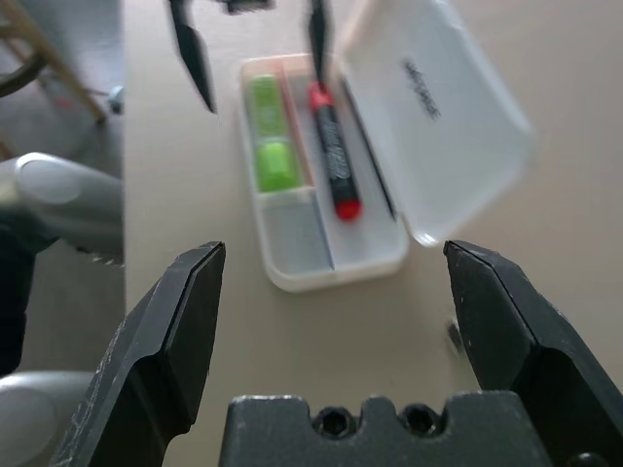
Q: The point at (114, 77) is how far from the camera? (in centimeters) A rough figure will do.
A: 138 centimeters
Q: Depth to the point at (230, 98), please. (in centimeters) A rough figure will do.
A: 31 centimeters
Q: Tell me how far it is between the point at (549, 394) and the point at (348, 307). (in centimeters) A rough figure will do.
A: 15 centimeters
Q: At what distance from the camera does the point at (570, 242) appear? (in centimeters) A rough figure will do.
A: 25 centimeters
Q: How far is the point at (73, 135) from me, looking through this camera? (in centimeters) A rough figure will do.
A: 125 centimeters
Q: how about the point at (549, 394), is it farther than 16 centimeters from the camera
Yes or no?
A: no
